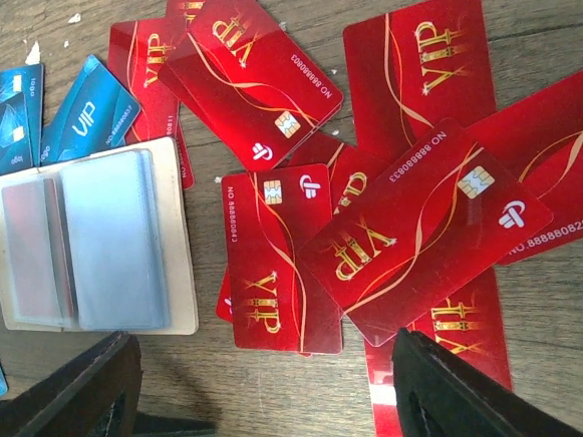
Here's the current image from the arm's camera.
| the red credit card at column 446, row 211 width (real) (metres) | 0.054 |
| object length the red credit card at column 446, row 211 (metres) | 0.084 |
| the red VIP card at column 416, row 58 camera depth (metres) | 0.159 |
